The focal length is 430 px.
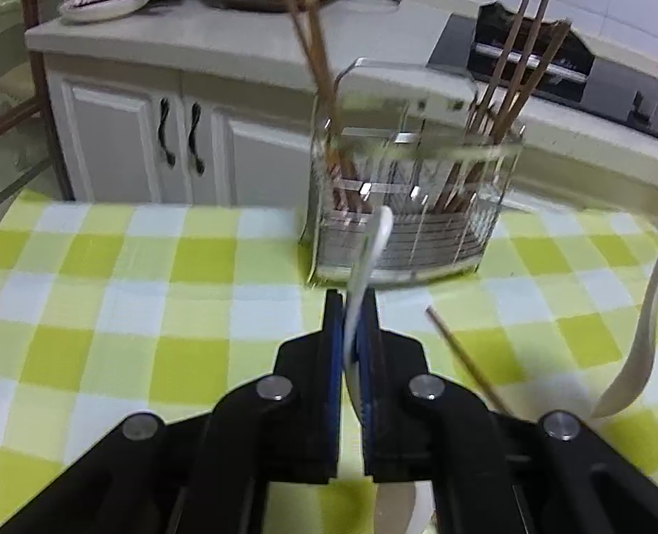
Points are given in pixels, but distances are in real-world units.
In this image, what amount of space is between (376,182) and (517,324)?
0.613 feet

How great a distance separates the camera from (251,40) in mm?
561

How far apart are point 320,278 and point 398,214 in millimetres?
99

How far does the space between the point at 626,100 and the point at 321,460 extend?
740 mm

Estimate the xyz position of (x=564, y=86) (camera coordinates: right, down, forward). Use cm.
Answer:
(35.7, -26.3, 54.3)

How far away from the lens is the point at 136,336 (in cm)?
31.5

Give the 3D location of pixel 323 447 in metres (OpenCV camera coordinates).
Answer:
(-0.001, 0.033, 0.074)

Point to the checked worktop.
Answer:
(86,297)

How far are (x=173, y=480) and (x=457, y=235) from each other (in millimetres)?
304

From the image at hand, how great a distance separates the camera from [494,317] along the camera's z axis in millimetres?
361

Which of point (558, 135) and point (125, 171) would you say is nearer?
point (558, 135)

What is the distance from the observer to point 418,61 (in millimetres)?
546

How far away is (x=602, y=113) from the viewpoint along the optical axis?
0.484 m

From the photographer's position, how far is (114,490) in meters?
0.058

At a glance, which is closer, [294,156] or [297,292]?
[297,292]

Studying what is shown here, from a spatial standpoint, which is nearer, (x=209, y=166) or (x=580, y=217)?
(x=580, y=217)

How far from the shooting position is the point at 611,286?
15.51 inches

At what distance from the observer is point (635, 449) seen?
262mm

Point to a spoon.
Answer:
(400, 515)
